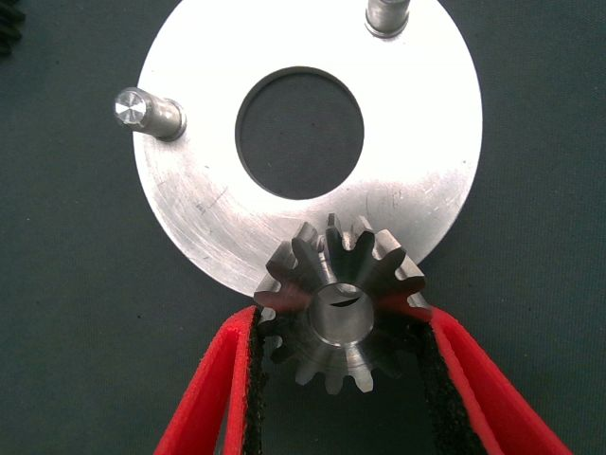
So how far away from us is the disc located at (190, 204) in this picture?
Approximately 5.8 inches.
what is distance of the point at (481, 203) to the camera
Approximately 5.6 inches.
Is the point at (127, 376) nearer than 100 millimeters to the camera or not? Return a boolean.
False
